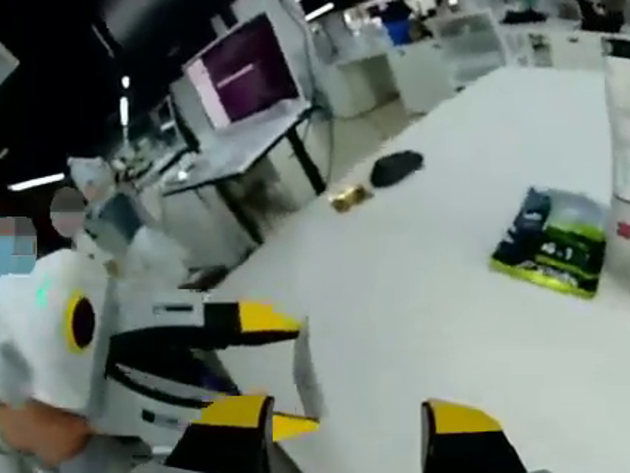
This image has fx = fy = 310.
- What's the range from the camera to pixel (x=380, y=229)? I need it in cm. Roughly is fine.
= 41
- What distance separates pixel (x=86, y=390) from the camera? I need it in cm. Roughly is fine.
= 11
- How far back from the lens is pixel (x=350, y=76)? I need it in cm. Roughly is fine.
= 316
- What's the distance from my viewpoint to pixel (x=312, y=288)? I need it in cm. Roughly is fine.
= 38
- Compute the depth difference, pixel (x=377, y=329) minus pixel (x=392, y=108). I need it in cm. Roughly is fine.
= -293
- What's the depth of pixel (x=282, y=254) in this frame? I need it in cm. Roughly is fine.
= 48
